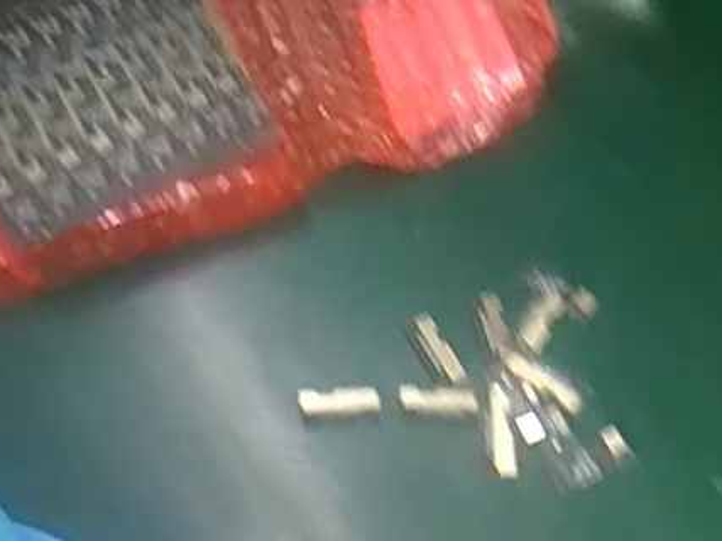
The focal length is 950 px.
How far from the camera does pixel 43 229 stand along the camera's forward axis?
0.315m

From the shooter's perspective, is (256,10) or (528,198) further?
(256,10)

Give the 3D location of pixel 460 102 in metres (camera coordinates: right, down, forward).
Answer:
(0.036, -0.061, 0.344)

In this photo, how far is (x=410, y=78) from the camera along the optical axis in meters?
0.357

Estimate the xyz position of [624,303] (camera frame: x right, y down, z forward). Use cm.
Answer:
(8.8, 1.1, 31.3)

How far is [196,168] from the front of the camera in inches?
12.79

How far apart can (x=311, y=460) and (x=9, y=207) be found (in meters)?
0.131

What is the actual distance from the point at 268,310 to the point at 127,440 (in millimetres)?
61

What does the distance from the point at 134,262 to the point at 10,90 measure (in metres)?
0.077

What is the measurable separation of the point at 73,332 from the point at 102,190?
0.162 feet

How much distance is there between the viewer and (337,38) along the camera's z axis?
14.71 inches

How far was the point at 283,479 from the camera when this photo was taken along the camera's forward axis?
29.0cm

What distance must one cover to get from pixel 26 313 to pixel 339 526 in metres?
0.134

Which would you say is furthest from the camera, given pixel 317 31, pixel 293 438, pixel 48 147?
pixel 317 31

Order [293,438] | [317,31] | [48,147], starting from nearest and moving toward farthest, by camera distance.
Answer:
[293,438] < [48,147] < [317,31]

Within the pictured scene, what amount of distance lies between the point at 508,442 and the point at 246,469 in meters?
0.081

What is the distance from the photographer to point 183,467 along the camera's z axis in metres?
0.297

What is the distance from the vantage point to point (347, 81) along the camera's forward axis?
0.359 m

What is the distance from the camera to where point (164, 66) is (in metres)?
0.346

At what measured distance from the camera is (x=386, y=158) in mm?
339

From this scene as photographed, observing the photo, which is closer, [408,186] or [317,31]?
[408,186]

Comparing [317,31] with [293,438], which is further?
[317,31]

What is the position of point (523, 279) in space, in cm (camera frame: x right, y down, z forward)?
(5.4, 0.3, 31.4)
